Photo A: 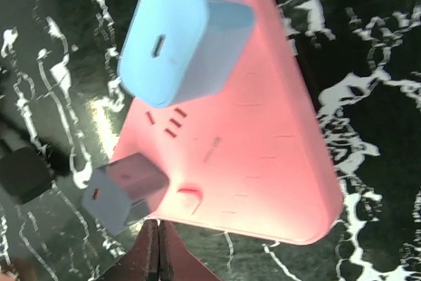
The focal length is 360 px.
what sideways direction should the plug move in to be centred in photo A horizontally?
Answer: right
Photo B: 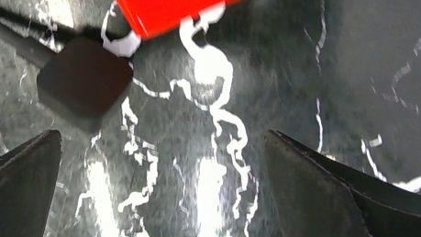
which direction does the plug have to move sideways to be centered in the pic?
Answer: right
